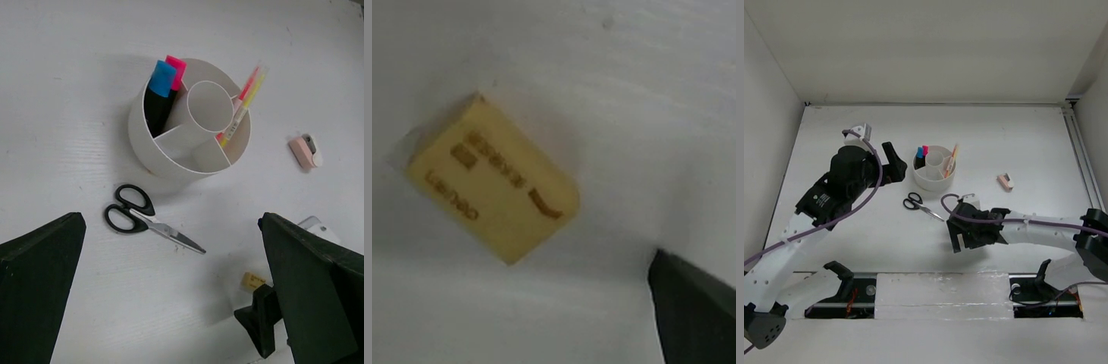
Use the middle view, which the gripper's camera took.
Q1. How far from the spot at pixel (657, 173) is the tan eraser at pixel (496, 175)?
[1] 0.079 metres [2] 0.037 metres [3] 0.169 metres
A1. [2] 0.037 metres

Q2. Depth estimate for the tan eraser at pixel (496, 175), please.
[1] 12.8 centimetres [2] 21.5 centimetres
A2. [1] 12.8 centimetres

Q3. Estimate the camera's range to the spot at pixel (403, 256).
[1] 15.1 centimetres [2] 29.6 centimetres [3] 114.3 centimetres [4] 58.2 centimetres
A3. [1] 15.1 centimetres

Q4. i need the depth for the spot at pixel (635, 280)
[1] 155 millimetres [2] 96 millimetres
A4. [1] 155 millimetres

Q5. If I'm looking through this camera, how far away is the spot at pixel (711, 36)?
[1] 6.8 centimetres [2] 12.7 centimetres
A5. [2] 12.7 centimetres

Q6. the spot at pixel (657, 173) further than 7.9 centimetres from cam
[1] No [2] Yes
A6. [2] Yes

